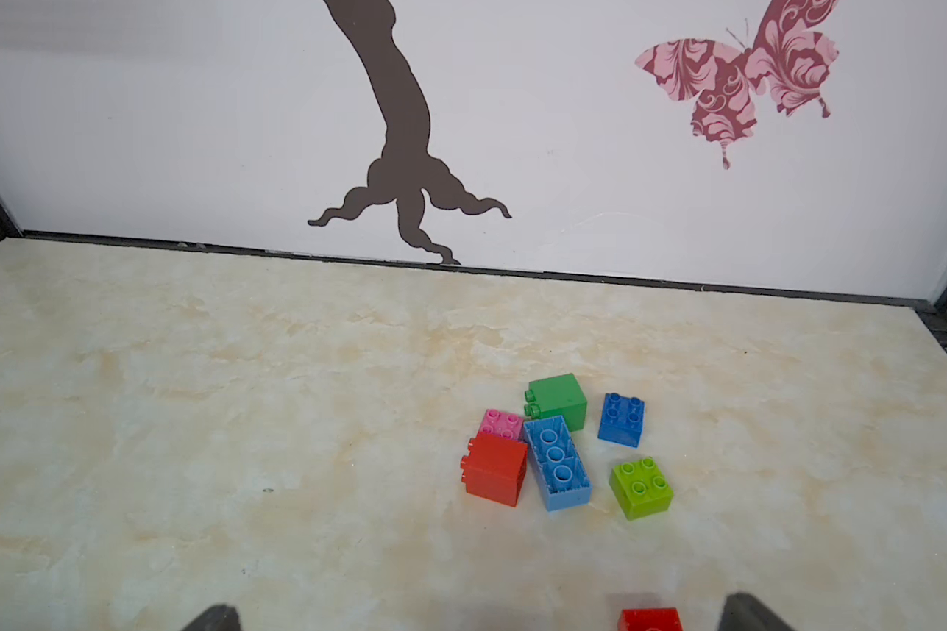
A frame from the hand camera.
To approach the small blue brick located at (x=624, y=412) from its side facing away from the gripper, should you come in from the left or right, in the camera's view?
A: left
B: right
B
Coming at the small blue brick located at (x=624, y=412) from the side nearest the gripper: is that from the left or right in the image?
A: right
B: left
B
